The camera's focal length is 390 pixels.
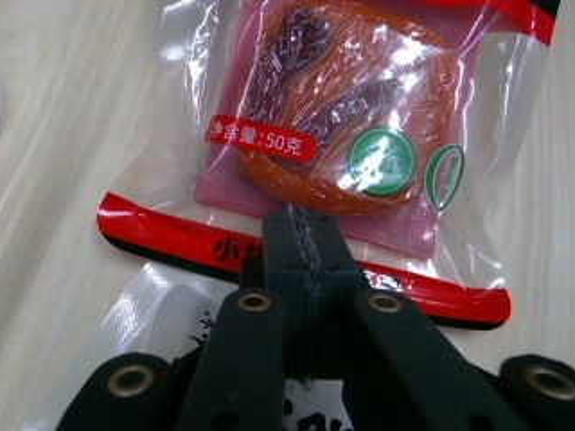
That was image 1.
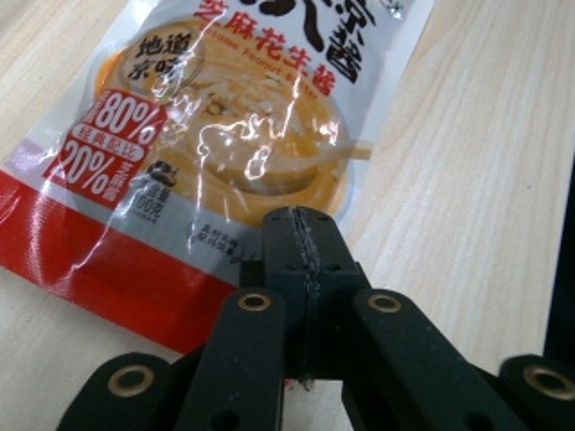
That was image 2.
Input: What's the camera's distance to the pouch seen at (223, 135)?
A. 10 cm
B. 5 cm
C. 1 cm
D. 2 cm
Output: A
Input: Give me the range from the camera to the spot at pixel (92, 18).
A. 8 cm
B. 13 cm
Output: B
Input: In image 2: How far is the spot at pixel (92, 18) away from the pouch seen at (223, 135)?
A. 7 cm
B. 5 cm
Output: A
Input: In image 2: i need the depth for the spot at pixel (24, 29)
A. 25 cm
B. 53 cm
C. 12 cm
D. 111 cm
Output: C
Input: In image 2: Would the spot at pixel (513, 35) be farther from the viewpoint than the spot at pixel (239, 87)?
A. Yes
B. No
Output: A
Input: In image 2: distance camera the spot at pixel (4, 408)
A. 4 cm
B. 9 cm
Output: B
